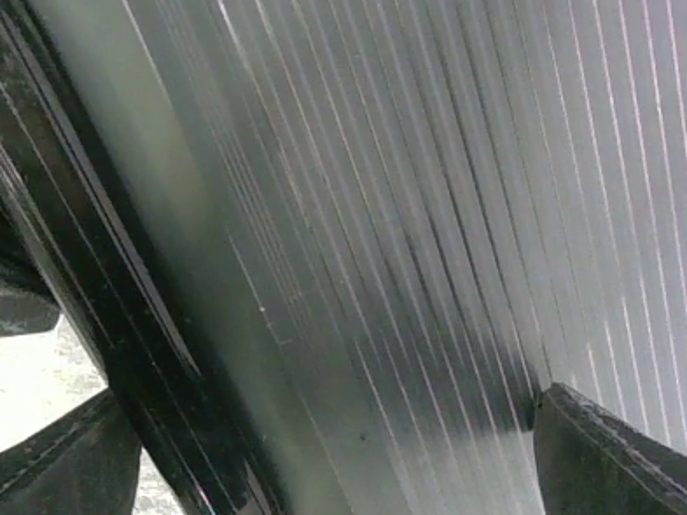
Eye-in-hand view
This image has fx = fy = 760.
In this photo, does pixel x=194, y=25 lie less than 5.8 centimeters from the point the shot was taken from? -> No.
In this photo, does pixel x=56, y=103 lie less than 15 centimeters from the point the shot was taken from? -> Yes.
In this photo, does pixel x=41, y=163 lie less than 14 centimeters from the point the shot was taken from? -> Yes.
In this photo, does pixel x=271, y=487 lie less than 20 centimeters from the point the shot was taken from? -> Yes.
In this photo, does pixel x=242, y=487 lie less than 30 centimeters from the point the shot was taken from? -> Yes.
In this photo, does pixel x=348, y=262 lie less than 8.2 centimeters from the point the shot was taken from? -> No.
